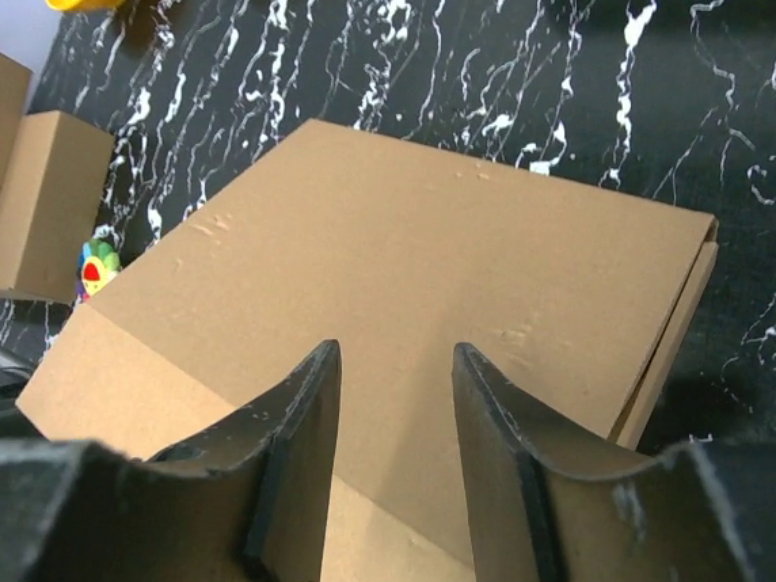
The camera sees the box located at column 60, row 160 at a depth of 517 mm.
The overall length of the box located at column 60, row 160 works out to 186 mm.
